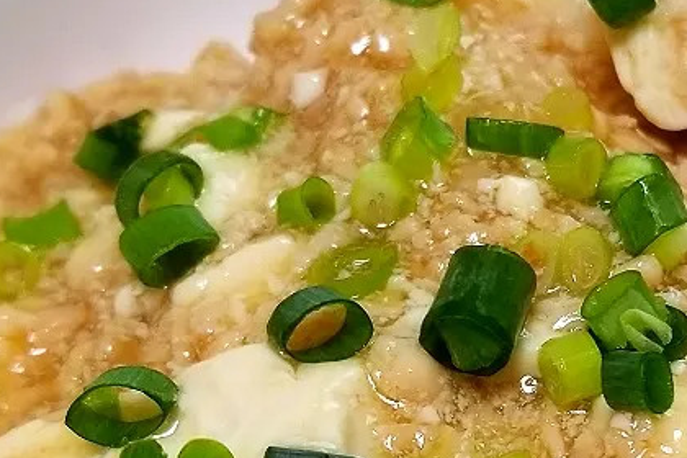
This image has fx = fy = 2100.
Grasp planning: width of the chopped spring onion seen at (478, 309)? 1.0 cm.
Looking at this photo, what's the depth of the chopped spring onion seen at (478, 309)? 22.2 cm.
